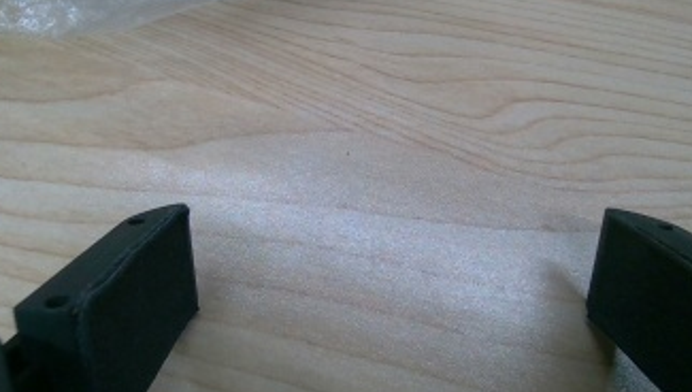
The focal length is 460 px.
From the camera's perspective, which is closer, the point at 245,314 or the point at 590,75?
the point at 245,314

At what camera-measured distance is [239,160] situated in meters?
0.15

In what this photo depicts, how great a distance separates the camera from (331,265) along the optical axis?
13.4cm

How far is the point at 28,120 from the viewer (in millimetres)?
157

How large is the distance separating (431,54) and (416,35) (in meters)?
0.01

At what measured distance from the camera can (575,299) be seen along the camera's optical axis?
0.419 feet

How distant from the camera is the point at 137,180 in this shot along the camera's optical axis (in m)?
0.15

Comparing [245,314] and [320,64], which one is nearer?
[245,314]

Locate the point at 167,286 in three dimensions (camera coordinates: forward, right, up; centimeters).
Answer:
(8.6, -3.3, -1.7)

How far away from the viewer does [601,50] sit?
167 millimetres

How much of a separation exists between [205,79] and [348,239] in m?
0.08

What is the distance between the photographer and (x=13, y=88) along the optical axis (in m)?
0.16

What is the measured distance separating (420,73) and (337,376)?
4.11 inches

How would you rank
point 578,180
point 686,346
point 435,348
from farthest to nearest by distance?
point 578,180 > point 435,348 > point 686,346

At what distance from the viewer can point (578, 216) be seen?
139mm

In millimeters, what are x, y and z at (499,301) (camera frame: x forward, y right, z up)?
(128, 43, -29)

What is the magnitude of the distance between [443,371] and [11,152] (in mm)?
152

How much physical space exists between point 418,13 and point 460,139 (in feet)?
0.19

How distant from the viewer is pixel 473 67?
0.540 ft

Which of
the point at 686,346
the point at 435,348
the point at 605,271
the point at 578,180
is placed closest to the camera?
the point at 686,346

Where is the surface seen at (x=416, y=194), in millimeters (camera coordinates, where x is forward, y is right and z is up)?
(143, 22, 0)

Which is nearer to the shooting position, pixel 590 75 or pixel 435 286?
pixel 435 286

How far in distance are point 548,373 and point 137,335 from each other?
101 millimetres
